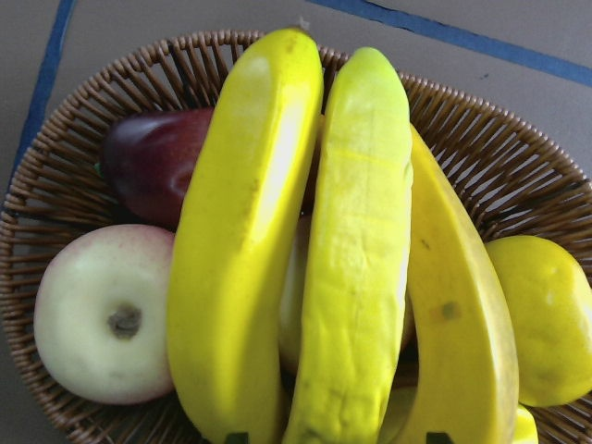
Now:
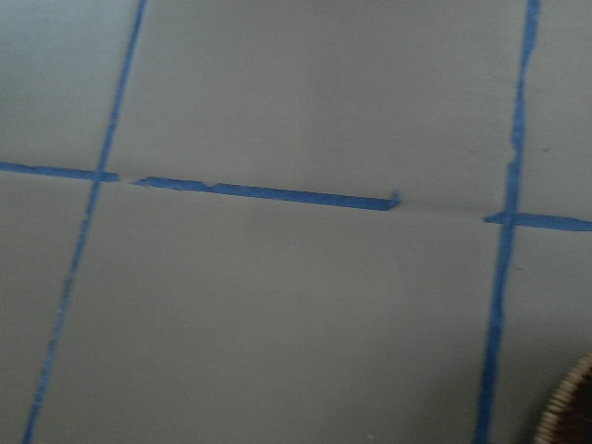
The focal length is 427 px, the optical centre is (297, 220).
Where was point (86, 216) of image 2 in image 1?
out of view
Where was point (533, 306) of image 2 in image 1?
[94, 45]
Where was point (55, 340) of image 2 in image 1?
out of view
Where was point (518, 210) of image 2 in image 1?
out of view
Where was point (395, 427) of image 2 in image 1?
out of view
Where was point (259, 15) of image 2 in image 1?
out of view
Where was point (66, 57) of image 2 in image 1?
out of view
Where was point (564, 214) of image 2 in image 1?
out of view
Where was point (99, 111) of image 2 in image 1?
out of view
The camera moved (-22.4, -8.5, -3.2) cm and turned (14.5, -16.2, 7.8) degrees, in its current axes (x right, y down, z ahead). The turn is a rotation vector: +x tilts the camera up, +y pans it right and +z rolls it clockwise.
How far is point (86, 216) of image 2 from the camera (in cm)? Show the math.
In image 1: out of view, so can't triangulate
Depth by eye ≈ 44.6 cm
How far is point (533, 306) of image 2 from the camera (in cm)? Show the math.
In image 1: (94, 45)
Lens distortion: small
Without the rotation = (94, 45) rotated by (-14.5, 16.2, -7.8) degrees = (223, 188)
Shift in x = 223 - 533 = -310 px
Pixels from centre = 223 - 297 = -74 px
Depth = (focal length · move right - pixels from centre · move ahead) / shift = (427 · (-22.4) - (-74) · (-3.2)) / (-310) = (-9564.8 - 236.8) / (-310) = -9801.6 / (-310) = 31.6 cm
